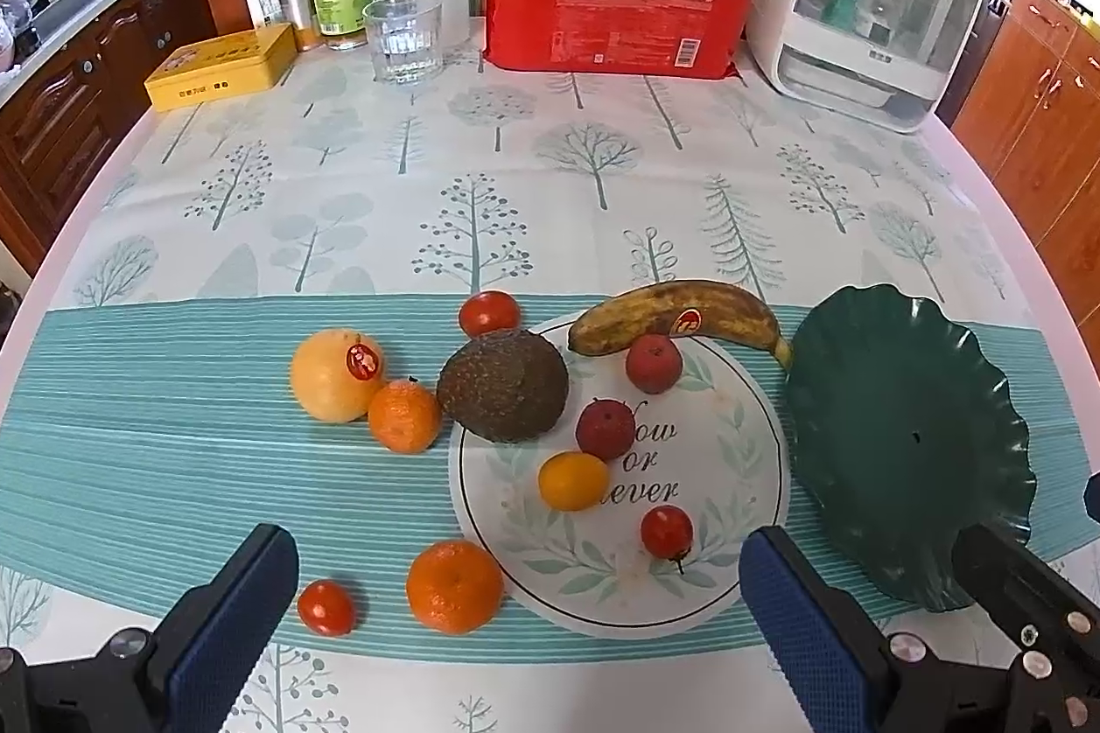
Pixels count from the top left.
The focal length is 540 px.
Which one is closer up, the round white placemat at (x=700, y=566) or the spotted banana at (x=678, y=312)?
The round white placemat
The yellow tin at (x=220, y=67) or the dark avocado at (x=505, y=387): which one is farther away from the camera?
The yellow tin
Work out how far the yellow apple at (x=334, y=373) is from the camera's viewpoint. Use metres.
0.277 metres
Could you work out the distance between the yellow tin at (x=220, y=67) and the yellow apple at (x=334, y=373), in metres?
0.483 metres
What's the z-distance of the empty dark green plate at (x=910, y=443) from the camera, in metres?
0.296 metres
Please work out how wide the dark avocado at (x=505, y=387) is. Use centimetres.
6.5 centimetres
